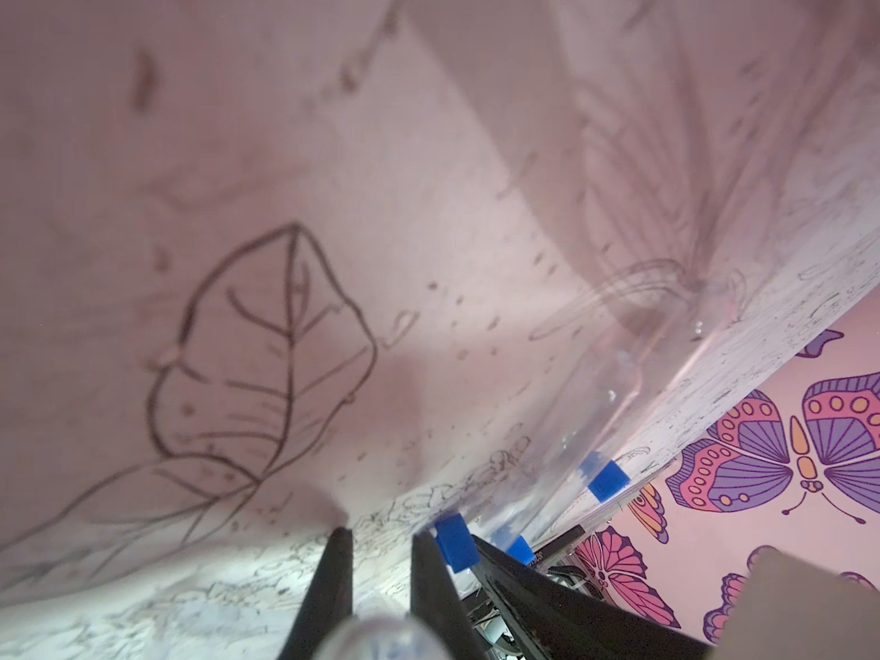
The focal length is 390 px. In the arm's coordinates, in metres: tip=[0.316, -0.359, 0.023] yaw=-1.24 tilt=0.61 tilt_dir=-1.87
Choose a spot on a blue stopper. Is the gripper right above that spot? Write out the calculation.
Blue stopper: at (454, 537)
Going straight down, the gripper lands at: (369, 521)
Error right in the image ≈ 0.029 m
Error up in the image ≈ -0.039 m
Image right, in the arm's axes = (cos(yaw), sin(yaw)) = (cos(-1.24), sin(-1.24)) = (0.325, -0.946)
Image up, in the arm's axes = (-sin(yaw), cos(yaw)) = (0.946, 0.325)
Move = error right × image right + error up × image up = 0.029 × (0.325, -0.946) + (-0.039) × (0.946, 0.325) = (-0.027, -0.040) m
New position = tip + move = (0.316, -0.359) + (-0.027, -0.040) = (0.289, -0.399) m
Length of the move = √((-0.027)² + (-0.040)²) = 0.048 m
Lined up (within 0.02 m)? 0.048 ≥ 0.02, so no
